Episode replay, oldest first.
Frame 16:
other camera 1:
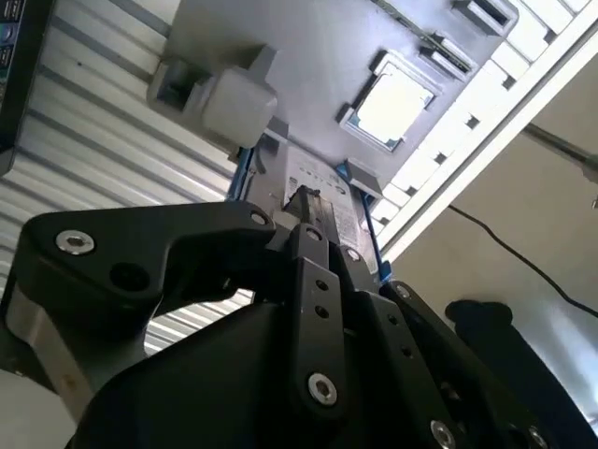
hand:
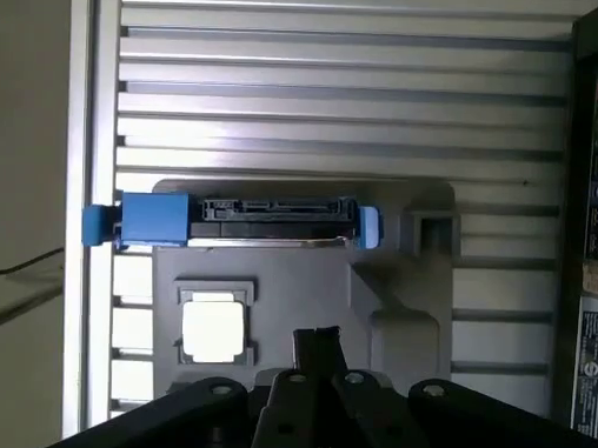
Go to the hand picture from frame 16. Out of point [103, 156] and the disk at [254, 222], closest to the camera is the disk at [254, 222].
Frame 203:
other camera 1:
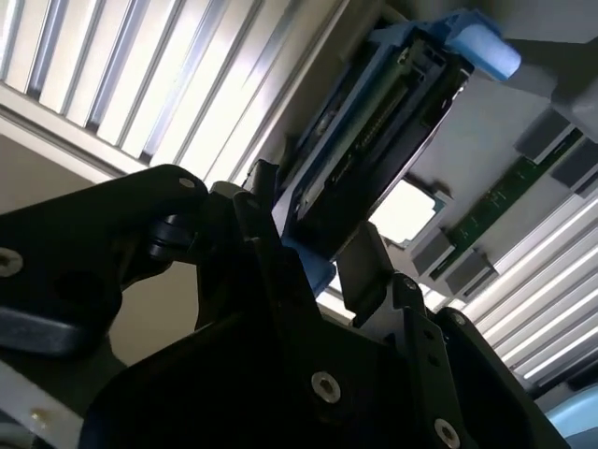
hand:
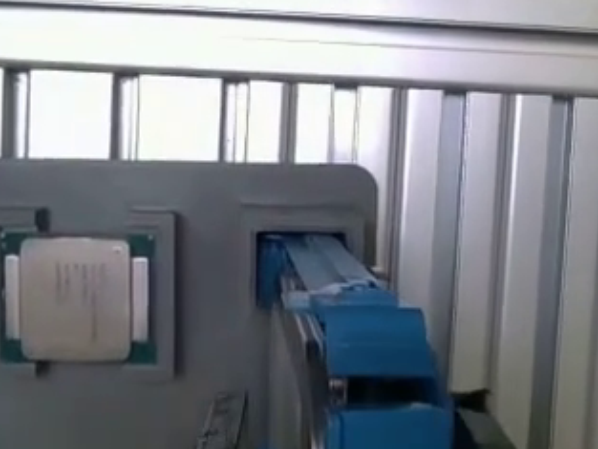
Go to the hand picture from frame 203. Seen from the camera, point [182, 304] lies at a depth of 26.9 cm.
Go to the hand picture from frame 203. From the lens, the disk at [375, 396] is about 11.8 cm away.
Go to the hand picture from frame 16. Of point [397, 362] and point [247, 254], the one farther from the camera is point [247, 254].
